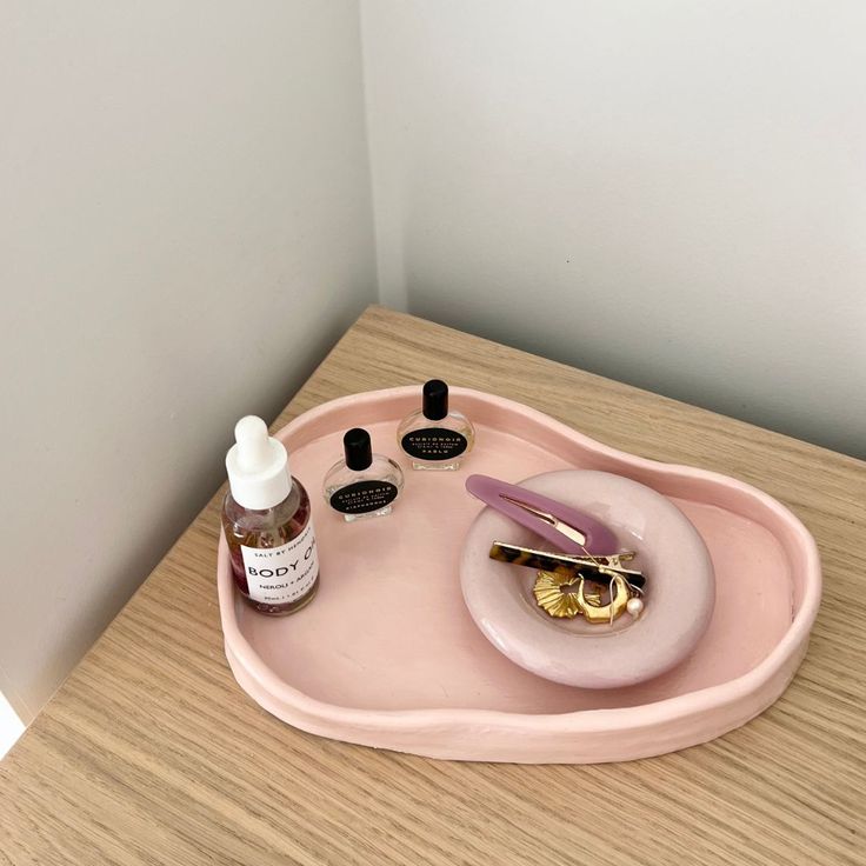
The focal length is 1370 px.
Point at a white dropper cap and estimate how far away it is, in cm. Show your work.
Location: (257, 466)
Edge pixels: (247, 415), (265, 507)
Size in pixels = sqrt((265 - 247)**2 + (507 - 415)**2) = 94 px
True size ~ 3.2 cm
Depth = focal length * true size / size in pixels = 1370 * 3.2 / 94 = 46.6 cm
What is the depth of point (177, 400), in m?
0.539
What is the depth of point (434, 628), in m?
0.519
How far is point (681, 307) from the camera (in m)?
0.607
